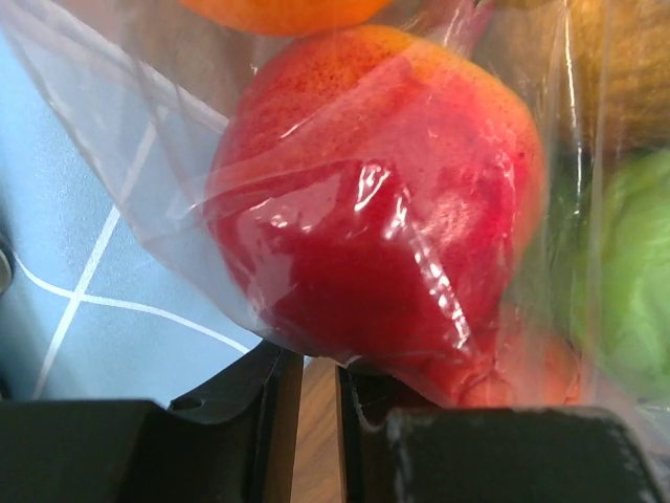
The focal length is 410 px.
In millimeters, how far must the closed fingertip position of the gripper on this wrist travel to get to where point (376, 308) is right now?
68

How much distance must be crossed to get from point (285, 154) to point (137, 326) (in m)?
0.10

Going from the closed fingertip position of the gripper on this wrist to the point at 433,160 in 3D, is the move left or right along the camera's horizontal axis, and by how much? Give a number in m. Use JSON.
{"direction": "right", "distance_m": 0.026}

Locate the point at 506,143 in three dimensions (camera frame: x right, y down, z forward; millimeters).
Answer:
(33, -22, 80)

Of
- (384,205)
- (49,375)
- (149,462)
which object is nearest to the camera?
(149,462)

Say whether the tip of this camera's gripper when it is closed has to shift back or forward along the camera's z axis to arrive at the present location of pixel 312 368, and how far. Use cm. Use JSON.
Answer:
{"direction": "forward", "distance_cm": 2.5}

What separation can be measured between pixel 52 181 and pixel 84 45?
0.133ft

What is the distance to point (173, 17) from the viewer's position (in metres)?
0.11

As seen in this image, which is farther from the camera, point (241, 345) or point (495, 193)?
point (241, 345)

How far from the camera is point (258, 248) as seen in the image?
83 millimetres

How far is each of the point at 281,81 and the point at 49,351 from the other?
0.439ft

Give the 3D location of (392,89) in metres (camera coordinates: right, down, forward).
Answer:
(0.010, -0.032, 0.080)

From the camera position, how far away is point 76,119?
116mm

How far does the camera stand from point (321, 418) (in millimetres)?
189

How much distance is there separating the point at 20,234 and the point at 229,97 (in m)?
0.08

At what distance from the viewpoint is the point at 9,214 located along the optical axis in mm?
123

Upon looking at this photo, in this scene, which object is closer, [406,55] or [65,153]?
[406,55]

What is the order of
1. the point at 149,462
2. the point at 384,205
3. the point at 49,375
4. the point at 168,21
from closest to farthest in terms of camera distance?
the point at 149,462 → the point at 384,205 → the point at 168,21 → the point at 49,375

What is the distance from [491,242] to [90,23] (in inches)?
4.58

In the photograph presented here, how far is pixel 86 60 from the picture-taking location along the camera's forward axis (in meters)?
0.11

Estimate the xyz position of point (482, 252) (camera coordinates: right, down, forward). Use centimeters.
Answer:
(2.8, -0.1, 8.2)

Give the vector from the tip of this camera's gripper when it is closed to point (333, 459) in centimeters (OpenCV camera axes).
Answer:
(0.4, 7.9, 5.7)

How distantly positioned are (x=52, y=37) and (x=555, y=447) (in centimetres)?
14.1

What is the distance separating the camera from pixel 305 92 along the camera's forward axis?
0.273 ft

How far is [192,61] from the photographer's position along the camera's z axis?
0.373ft

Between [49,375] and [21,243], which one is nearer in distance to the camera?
[21,243]

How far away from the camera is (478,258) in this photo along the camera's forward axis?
0.269 ft
